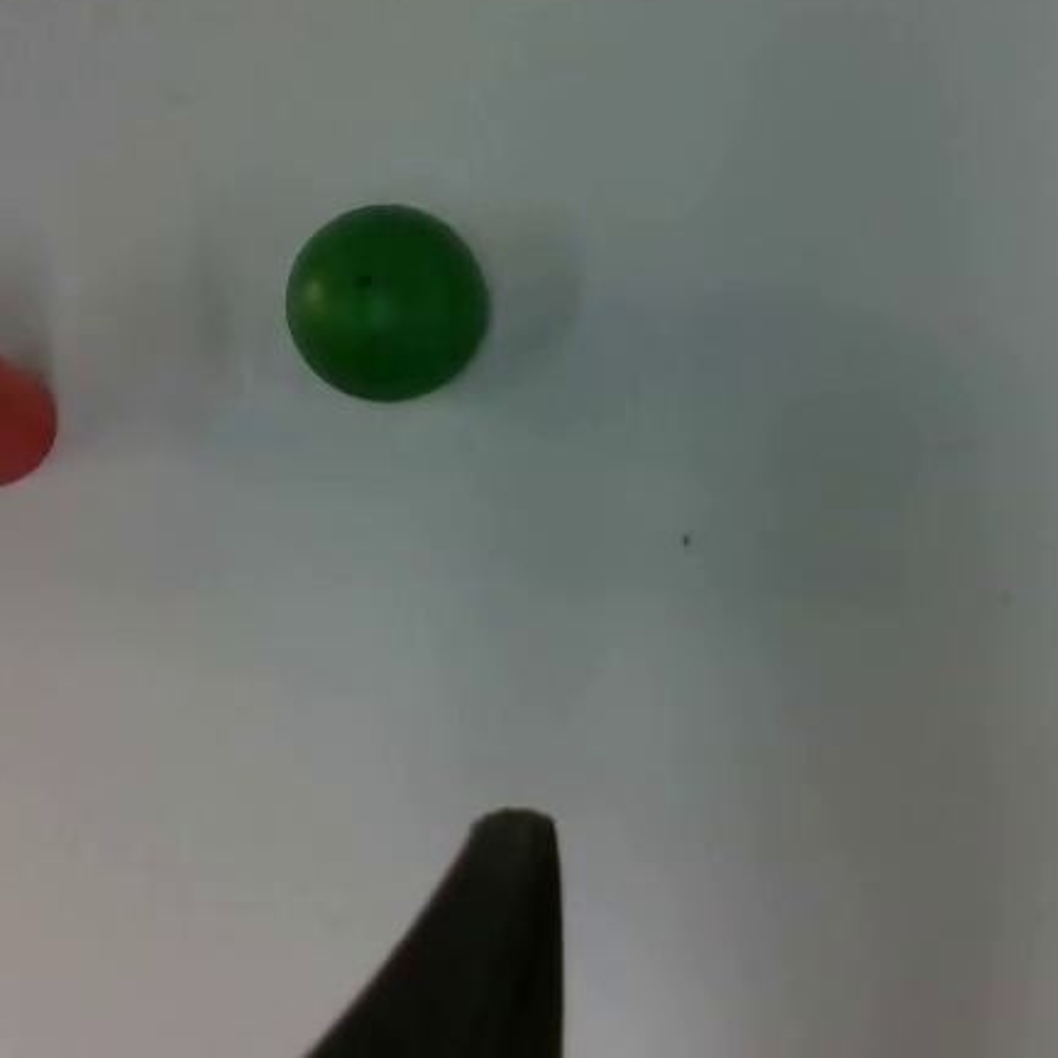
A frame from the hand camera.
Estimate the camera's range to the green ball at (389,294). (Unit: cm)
31.2 cm
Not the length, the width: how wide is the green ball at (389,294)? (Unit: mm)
43 mm
